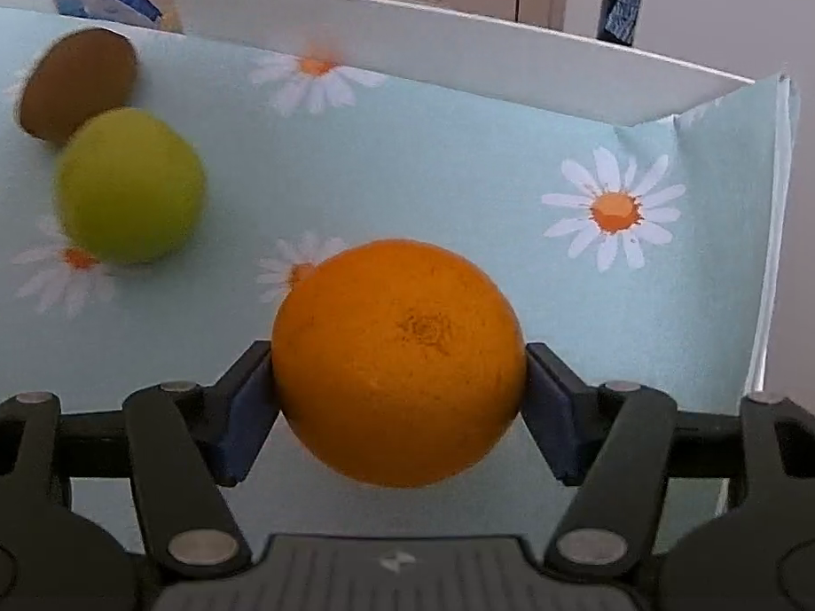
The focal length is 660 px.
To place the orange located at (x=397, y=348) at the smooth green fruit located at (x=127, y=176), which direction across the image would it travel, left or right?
left

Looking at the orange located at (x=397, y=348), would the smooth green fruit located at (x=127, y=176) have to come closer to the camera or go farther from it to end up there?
closer

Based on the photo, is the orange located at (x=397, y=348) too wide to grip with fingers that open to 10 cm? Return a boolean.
false

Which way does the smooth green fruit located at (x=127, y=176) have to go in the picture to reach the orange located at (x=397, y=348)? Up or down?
down

